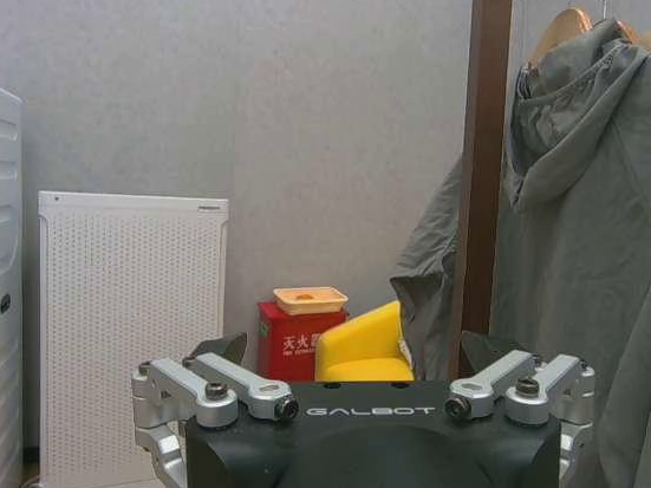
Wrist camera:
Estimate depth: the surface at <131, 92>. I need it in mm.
about 1756 mm
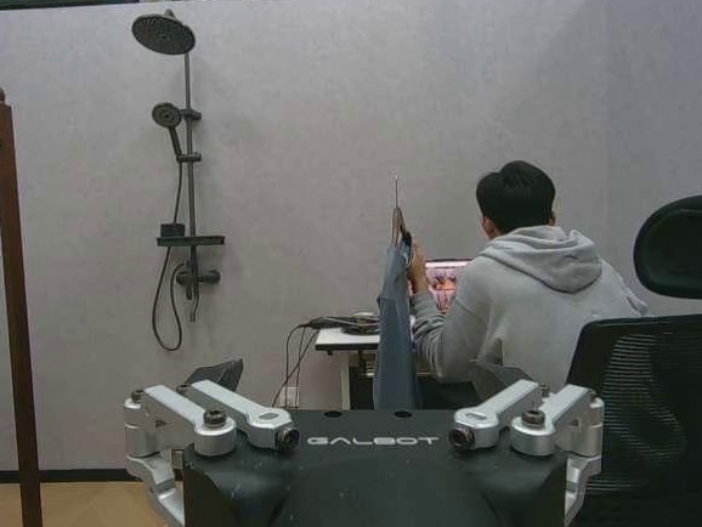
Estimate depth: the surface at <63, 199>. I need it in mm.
about 2126 mm
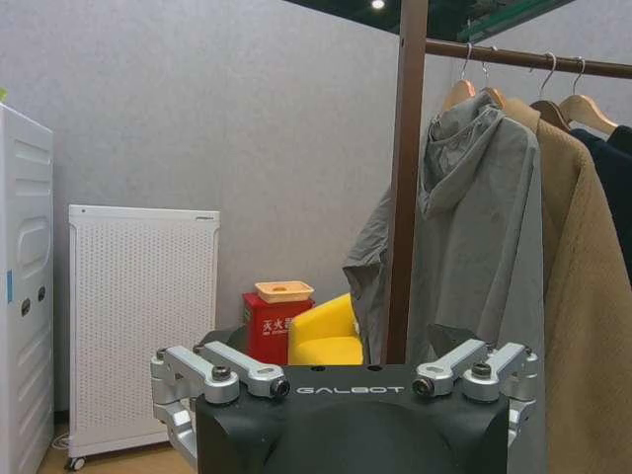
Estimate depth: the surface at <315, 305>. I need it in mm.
about 2339 mm
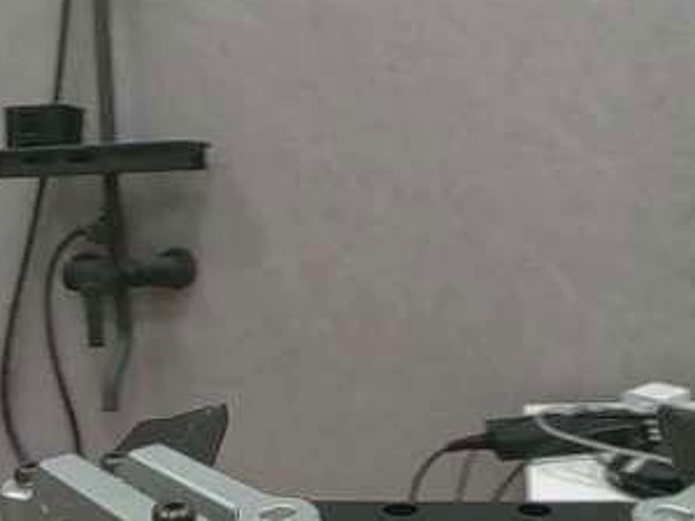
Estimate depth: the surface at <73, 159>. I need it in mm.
about 1239 mm
